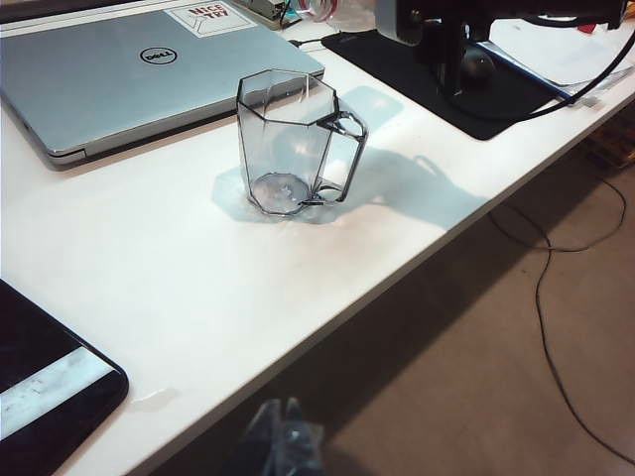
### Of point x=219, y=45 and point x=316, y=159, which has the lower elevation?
Point x=219, y=45

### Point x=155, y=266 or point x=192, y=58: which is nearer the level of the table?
Point x=155, y=266

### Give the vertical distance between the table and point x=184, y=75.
2.1 centimetres

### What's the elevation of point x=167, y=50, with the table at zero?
2.1 centimetres

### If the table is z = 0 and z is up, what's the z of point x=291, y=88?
9.0 centimetres

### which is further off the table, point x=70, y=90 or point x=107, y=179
Point x=70, y=90

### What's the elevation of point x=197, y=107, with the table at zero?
2.0 centimetres

